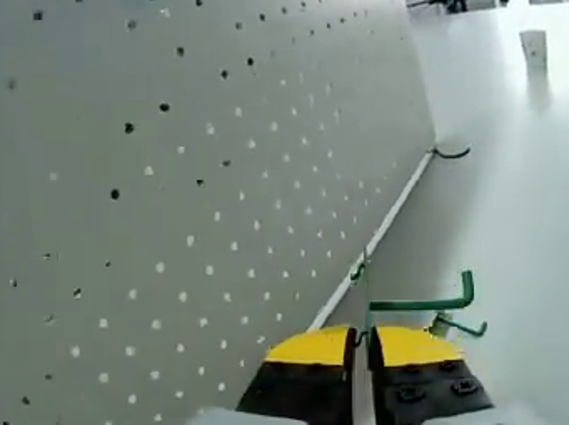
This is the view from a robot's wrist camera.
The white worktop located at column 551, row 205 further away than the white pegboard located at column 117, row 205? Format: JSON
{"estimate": true}
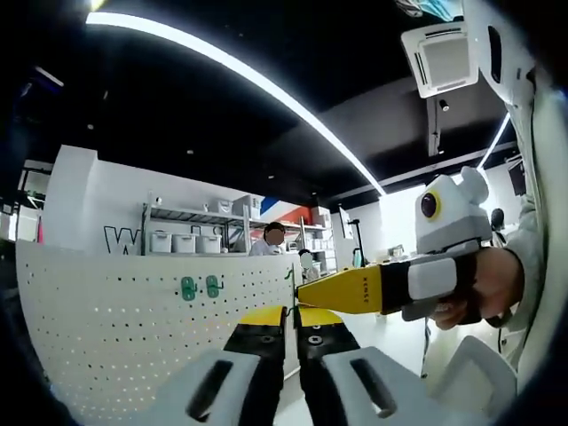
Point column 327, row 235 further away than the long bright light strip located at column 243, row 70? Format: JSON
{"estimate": true}
